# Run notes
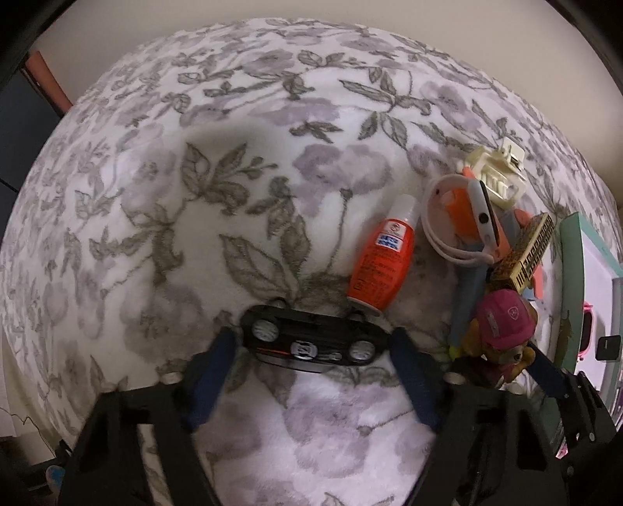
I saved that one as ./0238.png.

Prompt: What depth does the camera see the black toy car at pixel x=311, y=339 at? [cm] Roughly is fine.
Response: 10

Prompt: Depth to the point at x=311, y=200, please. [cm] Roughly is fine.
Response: 15

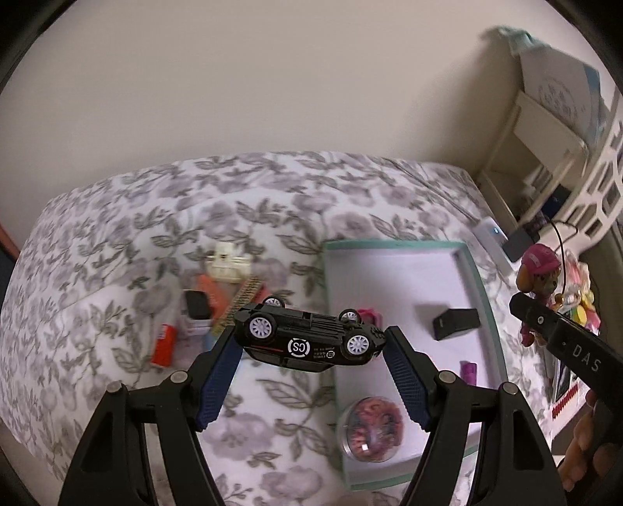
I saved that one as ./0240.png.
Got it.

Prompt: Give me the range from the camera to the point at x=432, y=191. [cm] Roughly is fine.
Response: 42

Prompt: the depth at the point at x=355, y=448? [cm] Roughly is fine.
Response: 17

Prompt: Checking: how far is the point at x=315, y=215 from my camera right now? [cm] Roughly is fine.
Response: 36

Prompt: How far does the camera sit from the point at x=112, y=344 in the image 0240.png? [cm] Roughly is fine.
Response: 24

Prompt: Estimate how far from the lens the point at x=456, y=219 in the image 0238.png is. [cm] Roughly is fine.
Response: 14

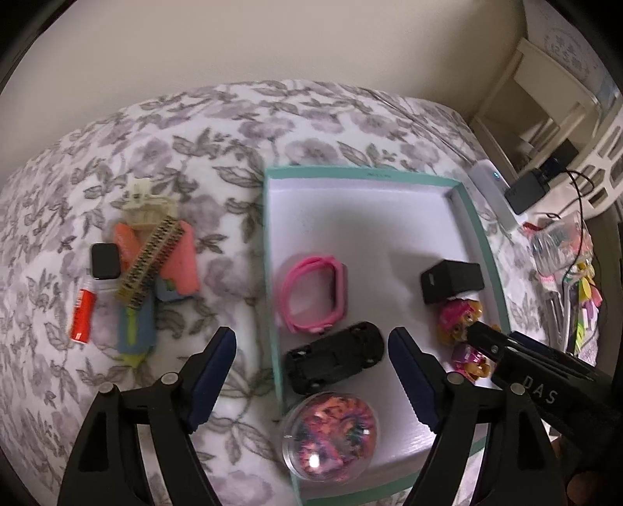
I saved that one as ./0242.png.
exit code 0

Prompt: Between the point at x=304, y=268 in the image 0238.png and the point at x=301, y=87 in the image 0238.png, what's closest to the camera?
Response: point at x=304, y=268 in the image 0238.png

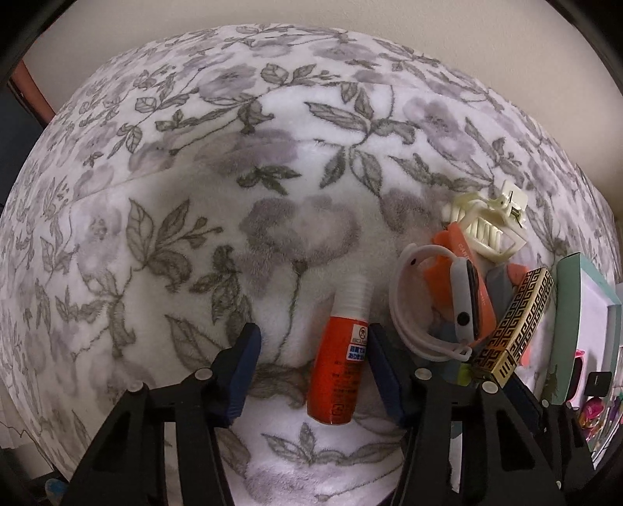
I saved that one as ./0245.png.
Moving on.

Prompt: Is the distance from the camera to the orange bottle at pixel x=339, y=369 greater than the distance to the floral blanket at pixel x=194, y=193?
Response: no

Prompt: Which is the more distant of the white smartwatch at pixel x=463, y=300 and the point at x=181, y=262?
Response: point at x=181, y=262

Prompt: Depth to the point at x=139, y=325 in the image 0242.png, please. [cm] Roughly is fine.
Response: 16

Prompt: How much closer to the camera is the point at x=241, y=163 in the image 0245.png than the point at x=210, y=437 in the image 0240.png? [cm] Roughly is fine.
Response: 6

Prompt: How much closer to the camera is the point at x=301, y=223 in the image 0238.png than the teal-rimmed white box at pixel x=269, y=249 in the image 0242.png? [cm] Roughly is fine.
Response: 3

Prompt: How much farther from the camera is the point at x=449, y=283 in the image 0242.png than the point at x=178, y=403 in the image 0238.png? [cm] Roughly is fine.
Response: 11

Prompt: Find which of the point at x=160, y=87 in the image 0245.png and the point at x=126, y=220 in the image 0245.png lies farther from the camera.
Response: point at x=160, y=87 in the image 0245.png

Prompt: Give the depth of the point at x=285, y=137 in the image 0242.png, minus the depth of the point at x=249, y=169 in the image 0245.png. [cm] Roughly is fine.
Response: 12

